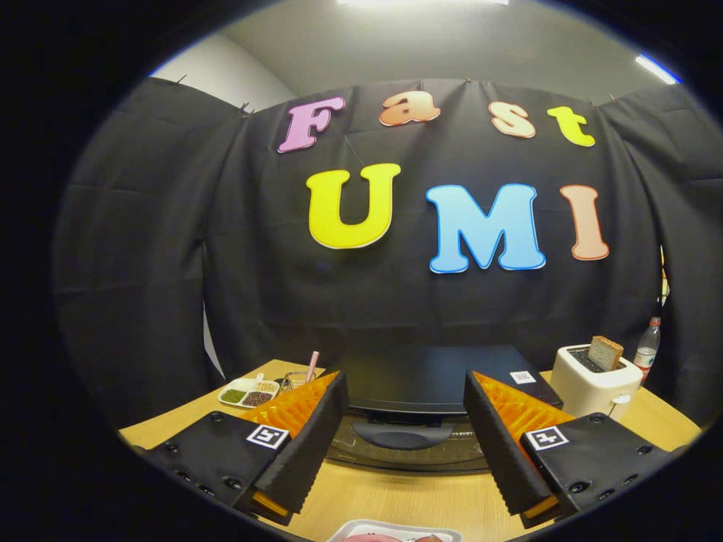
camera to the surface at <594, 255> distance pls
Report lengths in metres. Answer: About 0.495 metres from the camera.
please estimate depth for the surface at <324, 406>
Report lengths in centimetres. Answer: Its depth is about 10.2 centimetres.
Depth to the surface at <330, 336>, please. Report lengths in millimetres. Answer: Around 768 millimetres.
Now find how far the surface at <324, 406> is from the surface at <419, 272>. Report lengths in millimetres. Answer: approx 612 millimetres
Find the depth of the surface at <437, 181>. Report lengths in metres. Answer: It's about 0.665 metres away.
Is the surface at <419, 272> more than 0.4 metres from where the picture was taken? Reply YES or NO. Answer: YES
